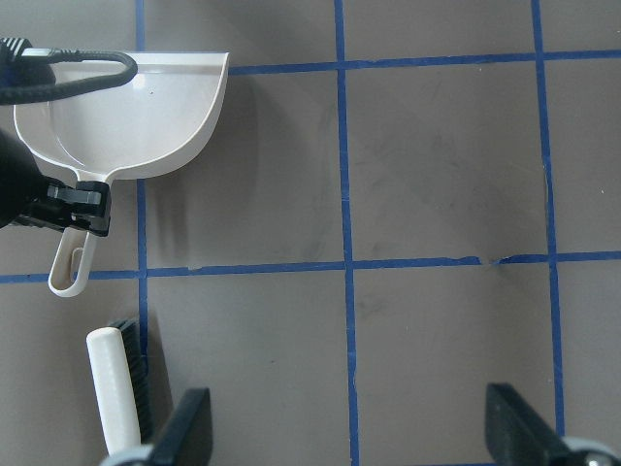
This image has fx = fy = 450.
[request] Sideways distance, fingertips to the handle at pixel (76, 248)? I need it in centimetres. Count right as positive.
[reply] -23.7
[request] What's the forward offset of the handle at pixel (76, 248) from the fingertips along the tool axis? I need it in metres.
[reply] 0.269
